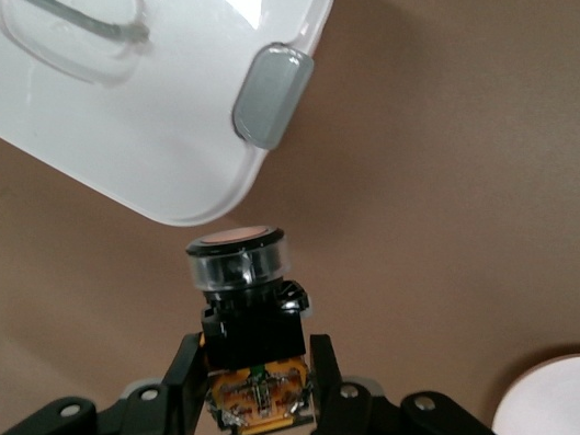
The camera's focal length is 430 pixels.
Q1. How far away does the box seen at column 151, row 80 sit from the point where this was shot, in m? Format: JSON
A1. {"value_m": 0.283}

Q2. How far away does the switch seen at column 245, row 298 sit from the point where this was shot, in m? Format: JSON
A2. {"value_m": 0.135}

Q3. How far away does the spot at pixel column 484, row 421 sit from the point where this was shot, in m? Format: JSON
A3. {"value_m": 0.448}

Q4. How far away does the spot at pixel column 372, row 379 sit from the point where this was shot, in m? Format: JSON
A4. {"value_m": 0.465}

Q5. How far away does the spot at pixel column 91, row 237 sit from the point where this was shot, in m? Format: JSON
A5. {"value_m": 0.504}

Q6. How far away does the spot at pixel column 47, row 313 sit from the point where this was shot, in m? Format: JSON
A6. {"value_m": 0.544}

